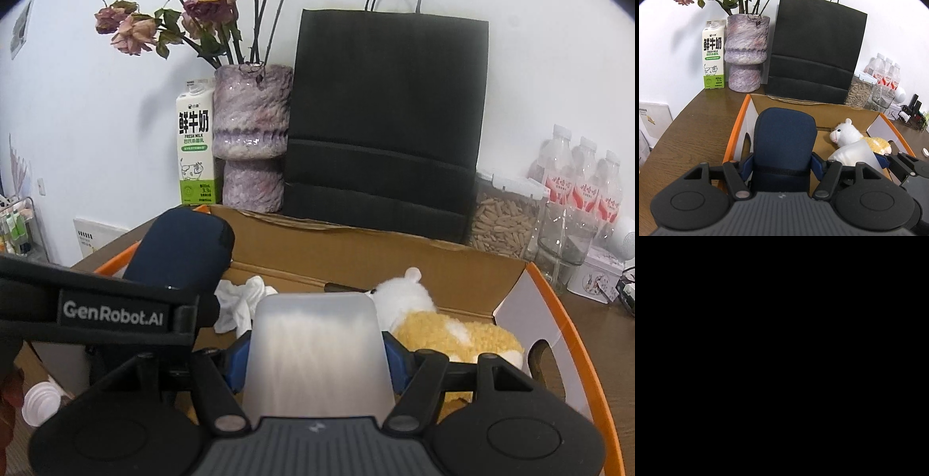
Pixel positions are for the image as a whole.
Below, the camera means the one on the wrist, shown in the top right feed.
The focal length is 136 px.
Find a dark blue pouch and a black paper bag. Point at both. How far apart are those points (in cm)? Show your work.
Dark blue pouch: at (785, 137), depth ≈ 13.7 cm
Black paper bag: at (813, 50), depth ≈ 33.4 cm
Gap in the image plane ≈ 22.7 cm
Depth gap = 33.4 - 13.7 = 19.7 cm
Straight-line distance = √(gap in the image plane² + depth gap²) = √(22.7² + 19.7²) = 30.1 cm
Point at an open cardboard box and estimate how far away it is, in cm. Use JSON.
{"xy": [740, 123], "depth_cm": 18.3}
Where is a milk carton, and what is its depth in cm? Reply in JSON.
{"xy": [713, 56], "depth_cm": 34.7}
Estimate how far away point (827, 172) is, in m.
0.08
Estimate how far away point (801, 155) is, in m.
0.13
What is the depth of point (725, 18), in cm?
34.9
